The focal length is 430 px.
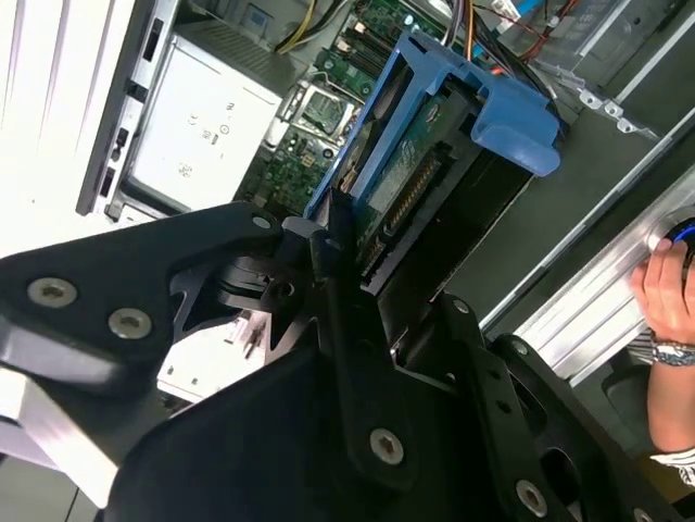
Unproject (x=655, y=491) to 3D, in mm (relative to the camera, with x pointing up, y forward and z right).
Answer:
(-46, 85, 62)

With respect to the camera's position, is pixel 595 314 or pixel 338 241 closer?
pixel 338 241

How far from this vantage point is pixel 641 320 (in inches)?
22.60

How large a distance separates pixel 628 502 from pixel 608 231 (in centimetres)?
28.4

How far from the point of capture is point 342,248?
0.12 m

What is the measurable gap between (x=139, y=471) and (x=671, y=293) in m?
0.57

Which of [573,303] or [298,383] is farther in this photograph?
[573,303]

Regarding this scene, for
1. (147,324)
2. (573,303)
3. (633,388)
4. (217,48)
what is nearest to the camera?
(147,324)

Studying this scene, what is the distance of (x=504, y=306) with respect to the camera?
1.185 ft

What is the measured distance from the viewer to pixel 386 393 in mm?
73

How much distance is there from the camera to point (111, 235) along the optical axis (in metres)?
0.08

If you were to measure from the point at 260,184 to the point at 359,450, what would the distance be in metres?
0.44

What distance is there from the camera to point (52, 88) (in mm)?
453

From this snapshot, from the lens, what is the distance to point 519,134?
0.323 feet

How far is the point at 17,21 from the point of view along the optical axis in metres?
0.42

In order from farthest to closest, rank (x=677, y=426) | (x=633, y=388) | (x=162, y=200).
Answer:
(x=633, y=388), (x=677, y=426), (x=162, y=200)

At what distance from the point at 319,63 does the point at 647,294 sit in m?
0.45

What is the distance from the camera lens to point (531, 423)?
0.335ft

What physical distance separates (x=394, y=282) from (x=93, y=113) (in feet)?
0.90

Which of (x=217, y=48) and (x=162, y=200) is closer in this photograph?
(x=217, y=48)

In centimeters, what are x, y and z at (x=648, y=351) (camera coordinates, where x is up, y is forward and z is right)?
(-13.8, 63.6, 45.3)

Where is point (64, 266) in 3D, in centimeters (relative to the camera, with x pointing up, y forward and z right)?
(-0.1, 7.1, -4.7)

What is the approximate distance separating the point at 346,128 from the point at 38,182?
1.245ft
